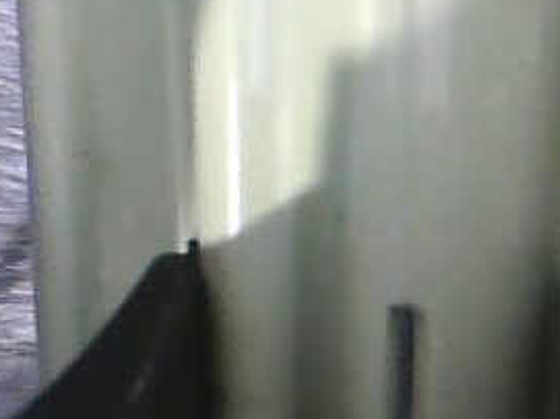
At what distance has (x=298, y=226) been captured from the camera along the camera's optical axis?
98mm

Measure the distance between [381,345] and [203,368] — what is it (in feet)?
0.062

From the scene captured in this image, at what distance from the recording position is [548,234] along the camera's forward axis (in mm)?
99

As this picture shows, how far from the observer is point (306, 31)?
9.3 centimetres

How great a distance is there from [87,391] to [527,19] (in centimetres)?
5.0

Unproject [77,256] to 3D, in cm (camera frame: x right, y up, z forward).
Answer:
(-2.9, -0.7, 15.3)

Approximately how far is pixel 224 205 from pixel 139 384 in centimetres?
2.1

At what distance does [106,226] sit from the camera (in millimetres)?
143

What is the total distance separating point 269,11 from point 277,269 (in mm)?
25

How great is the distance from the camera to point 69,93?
14.4cm

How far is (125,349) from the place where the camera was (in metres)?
0.096

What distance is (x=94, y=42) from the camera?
0.134m

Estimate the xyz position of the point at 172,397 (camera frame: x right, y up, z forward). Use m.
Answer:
(-0.009, -0.016, 0.093)

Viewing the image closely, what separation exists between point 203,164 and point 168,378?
23mm

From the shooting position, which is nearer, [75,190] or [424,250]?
[424,250]

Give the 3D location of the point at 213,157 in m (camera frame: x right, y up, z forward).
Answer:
(-0.007, 0.005, 0.103)

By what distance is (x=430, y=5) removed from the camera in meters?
0.087

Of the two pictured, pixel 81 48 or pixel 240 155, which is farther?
pixel 81 48

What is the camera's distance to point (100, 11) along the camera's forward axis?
13.0 cm

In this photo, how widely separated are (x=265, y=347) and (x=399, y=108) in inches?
1.16
